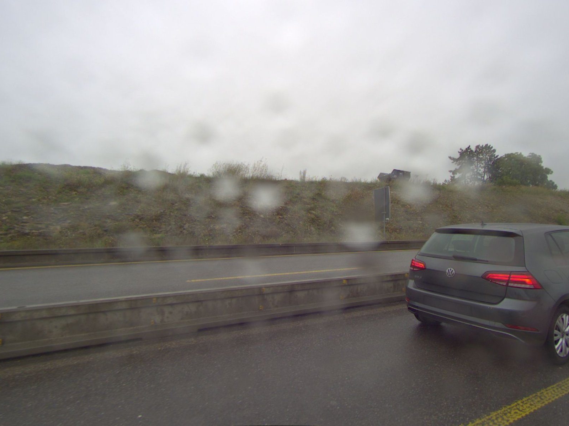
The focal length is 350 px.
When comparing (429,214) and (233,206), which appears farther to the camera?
(429,214)

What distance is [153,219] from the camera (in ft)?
61.2

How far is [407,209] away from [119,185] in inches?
910

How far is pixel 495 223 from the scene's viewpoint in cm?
3478

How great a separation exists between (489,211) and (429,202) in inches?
335

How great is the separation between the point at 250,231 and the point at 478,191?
114 feet

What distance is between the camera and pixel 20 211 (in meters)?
16.3

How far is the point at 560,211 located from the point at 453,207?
21018 millimetres

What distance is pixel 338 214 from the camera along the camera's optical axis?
1037 inches

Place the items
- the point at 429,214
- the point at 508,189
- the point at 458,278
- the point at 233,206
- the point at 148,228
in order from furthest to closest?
1. the point at 508,189
2. the point at 429,214
3. the point at 233,206
4. the point at 148,228
5. the point at 458,278

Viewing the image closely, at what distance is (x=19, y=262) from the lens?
956 centimetres

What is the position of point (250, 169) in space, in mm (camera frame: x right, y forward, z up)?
(-2689, 27590, 3262)

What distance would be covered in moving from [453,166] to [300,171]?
54206mm

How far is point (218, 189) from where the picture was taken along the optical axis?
24288mm

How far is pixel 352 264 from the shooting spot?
34.4ft

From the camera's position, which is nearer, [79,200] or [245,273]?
[245,273]

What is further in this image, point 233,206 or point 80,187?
point 233,206

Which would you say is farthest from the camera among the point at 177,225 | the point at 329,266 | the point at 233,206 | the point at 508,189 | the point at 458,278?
the point at 508,189

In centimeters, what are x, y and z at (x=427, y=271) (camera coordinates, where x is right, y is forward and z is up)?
(156, 385, -61)

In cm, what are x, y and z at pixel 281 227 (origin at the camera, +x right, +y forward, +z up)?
(-23, 2198, -89)

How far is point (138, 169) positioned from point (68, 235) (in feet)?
28.1

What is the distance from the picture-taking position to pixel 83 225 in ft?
52.9

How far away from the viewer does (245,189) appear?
24.6 metres
